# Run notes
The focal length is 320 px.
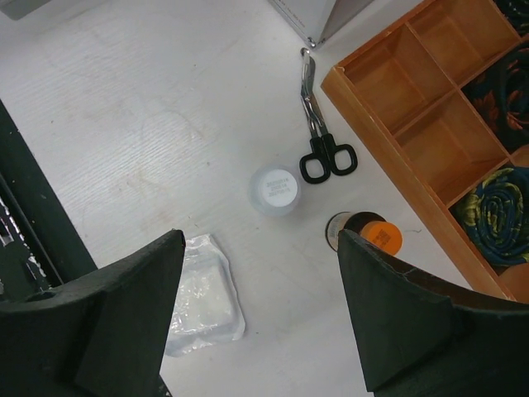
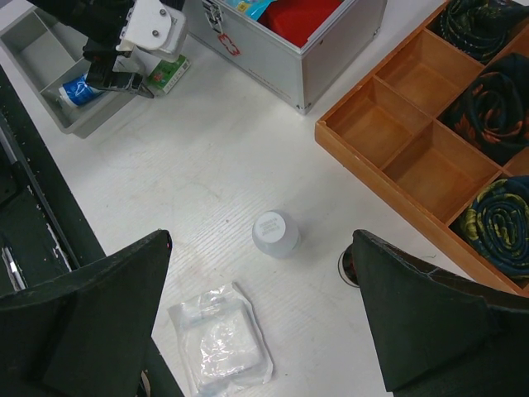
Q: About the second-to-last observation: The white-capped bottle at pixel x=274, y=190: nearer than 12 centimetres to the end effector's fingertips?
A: Yes
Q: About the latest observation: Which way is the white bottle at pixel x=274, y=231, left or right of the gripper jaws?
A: Right
